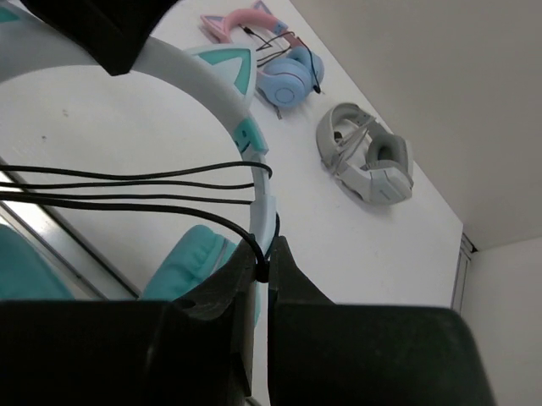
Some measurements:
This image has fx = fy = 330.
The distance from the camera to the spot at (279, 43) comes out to 68.0 centimetres.
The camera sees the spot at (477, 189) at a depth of 82.7 centimetres.
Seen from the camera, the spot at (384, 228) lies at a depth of 66.9 centimetres.
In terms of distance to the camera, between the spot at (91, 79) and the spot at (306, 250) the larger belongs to the spot at (306, 250).
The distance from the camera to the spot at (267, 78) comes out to 54.8 centimetres.
